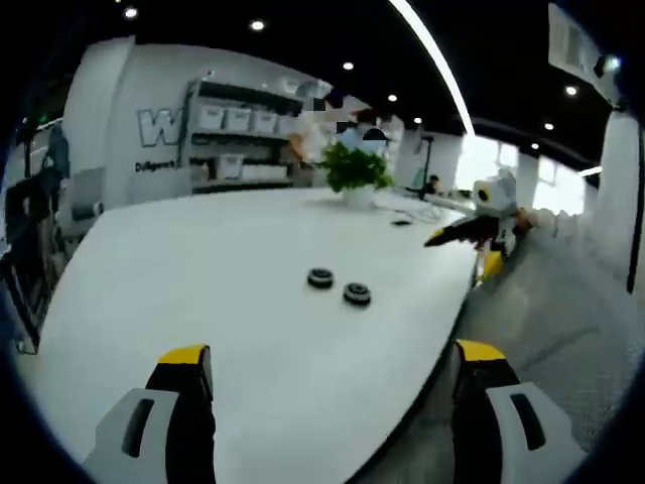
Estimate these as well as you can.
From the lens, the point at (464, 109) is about 221.9 cm away.
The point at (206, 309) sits 27.4 cm from the camera.
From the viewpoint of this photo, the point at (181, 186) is 111.4 cm away.
